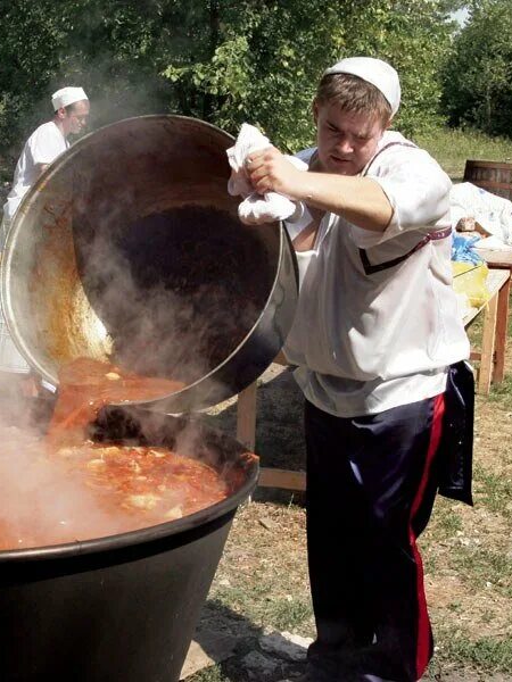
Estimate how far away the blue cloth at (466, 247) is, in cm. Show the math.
Opposite edges: (451, 260), (483, 260)
Physical span ≈ 22.9 cm
Span in pixels = 483 - 451 = 32 px
Focal length ≈ 1020 px
Distance = focal length × physical span / span in pixels = 1020 × 22.9 / 32 = 729.9 cm
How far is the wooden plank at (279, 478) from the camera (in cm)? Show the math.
Opposite edges: (259, 477), (306, 481)
Physical span ≈ 24.5 cm
Span in pixels = √((306 - 259)² + (481 - 477)²) = 47 px
Distance = focal length × physical span / span in pixels = 1020 × 24.5 / 47 = 531.7 cm
